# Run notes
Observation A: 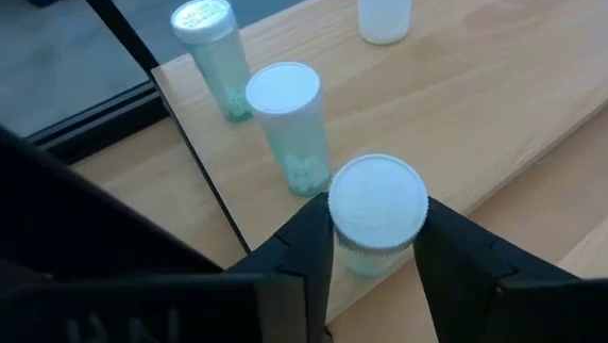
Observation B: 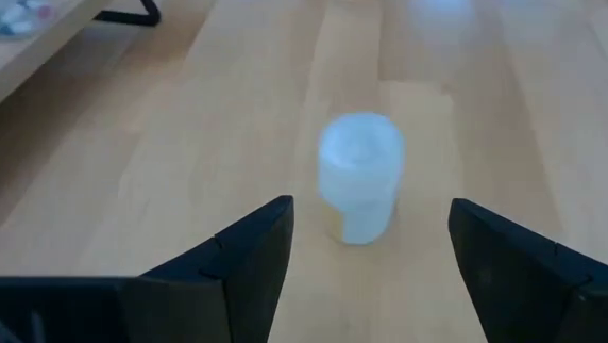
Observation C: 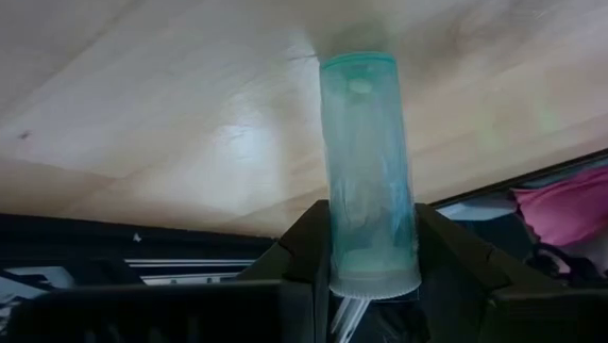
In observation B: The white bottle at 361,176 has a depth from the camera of twelve centimetres.
